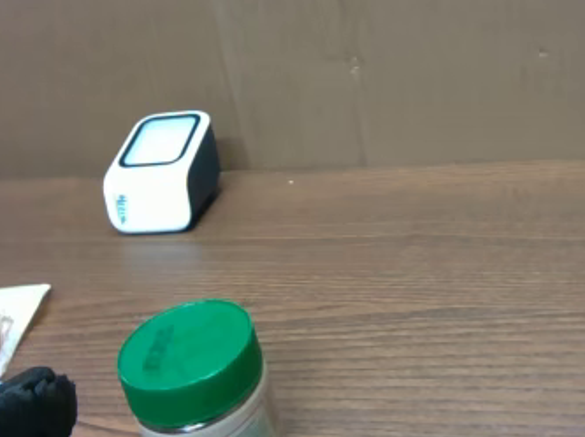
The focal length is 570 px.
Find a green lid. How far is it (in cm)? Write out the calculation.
Position in the image: (188, 358)
Edges: (123, 389), (255, 340)
Span in pixels = √((255 − 123)² + (389 − 340)²) = 141 px
Real span ≈ 6.1 cm
Depth = focal length × real span ÷ span in pixels = 570 × 6.1 ÷ 141 = 24.7 cm
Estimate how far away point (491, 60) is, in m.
0.579
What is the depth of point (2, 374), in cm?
40.2
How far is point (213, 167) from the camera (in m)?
0.630
